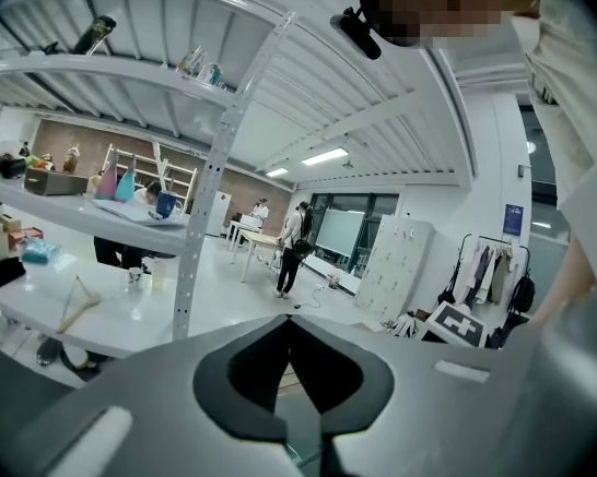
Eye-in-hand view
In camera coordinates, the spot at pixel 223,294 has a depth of 2.01 m.
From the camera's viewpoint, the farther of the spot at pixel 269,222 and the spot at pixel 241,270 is the spot at pixel 269,222.
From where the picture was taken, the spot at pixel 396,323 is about 2.13 m away.
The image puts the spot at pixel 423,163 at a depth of 2.46 m.
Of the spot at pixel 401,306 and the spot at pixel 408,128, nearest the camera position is the spot at pixel 408,128.
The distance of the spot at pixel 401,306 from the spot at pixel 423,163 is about 2.55 m.
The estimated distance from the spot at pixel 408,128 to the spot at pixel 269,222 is 4.65 m.
